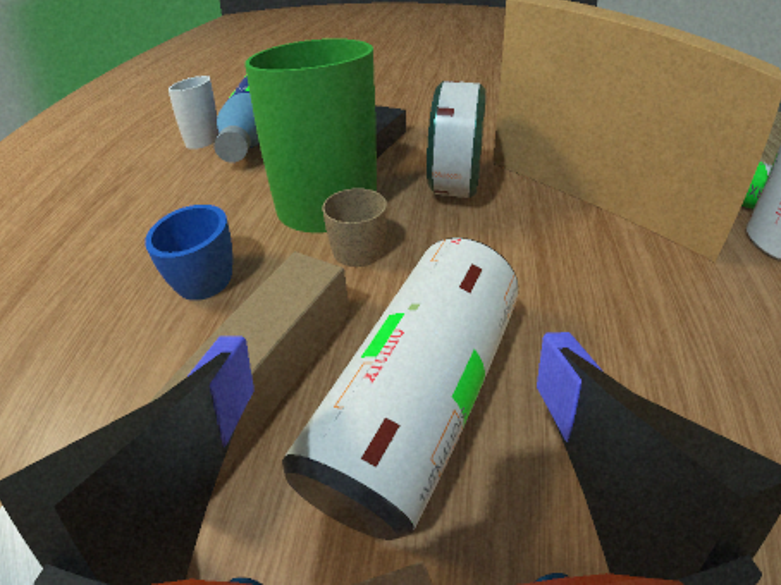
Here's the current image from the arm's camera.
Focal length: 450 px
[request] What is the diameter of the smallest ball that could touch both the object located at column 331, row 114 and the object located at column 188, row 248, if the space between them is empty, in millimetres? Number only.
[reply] 44
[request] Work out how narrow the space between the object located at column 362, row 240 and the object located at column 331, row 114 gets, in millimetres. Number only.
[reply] 6
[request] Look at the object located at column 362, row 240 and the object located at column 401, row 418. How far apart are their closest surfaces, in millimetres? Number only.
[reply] 42
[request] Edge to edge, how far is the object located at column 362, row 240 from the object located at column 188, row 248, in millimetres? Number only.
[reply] 58
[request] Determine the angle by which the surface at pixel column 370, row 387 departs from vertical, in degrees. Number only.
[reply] 78
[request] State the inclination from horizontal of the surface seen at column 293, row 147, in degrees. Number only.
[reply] 89
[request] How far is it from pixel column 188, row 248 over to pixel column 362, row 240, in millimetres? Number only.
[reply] 118
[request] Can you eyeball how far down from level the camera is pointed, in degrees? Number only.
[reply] 44
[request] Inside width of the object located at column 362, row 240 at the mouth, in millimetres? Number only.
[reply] 36
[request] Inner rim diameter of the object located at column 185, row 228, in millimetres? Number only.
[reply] 44
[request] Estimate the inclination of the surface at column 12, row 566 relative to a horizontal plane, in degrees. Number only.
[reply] 0
